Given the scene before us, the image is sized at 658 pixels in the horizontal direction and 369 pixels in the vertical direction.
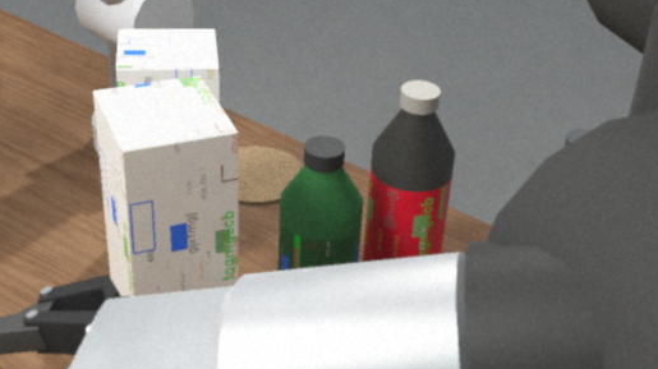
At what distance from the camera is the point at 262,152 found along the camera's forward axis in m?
1.019

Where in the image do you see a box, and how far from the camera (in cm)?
[169,187], 62.1 cm

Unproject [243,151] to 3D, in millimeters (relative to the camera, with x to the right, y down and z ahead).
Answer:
(-84, -33, 1019)

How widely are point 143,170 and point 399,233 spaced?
269 millimetres

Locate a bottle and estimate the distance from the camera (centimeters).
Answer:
(409, 180), 78.7 centimeters

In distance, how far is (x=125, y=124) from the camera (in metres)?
0.619

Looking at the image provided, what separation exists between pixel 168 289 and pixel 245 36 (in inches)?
81.67

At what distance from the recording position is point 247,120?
42.40 inches

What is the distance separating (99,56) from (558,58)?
174.3 cm

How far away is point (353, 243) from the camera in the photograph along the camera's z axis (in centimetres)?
77.3

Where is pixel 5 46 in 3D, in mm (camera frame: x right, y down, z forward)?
(-367, -156, 1186)

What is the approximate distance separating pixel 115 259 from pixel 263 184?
11.47 inches

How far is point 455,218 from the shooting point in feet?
3.110

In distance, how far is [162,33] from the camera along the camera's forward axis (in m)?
0.810

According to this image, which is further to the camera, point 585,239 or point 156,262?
point 156,262

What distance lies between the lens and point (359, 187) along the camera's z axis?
984 millimetres

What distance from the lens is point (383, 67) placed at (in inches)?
101.73
